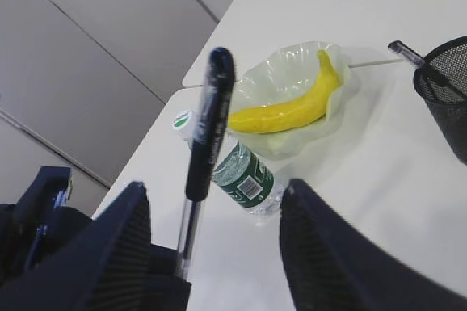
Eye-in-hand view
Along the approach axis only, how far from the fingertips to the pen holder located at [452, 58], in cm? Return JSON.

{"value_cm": 25.9}

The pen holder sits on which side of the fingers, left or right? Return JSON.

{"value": "right"}

